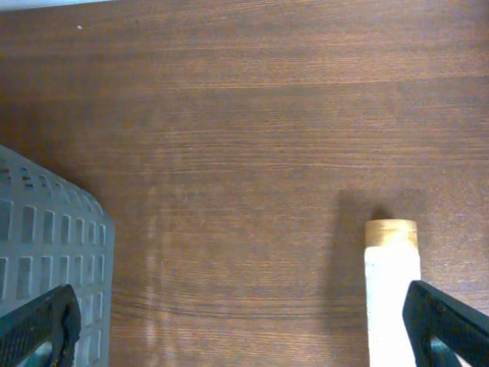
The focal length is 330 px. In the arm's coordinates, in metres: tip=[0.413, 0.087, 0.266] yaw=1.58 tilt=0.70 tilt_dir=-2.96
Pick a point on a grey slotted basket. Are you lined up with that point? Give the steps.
Grey slotted basket: at (14, 228)
Going straight down, the gripper lands at: (278, 273)
Error right in the picture ≈ -0.167 m
Error up in the picture ≈ 0.031 m
Picture right, in the arm's axes = (cos(yaw), sin(yaw)) = (cos(1.58), sin(1.58)) = (-0.009, 1.000)
Picture up, in the arm's axes = (-sin(yaw), cos(yaw)) = (-1.000, -0.009)
Move = error right × picture right + error up × picture up = -0.167 × (-0.009, 1.000) + 0.031 × (-1.000, -0.009) = (-0.029, -0.167) m
Goal = tip + move = (0.413, 0.087) + (-0.029, -0.167) = (0.384, -0.080) m
Length of the move = √((-0.029)² + (-0.167)²) = 0.169 m
Lined up (within 0.02 m)? 0.169 ≥ 0.02, so no
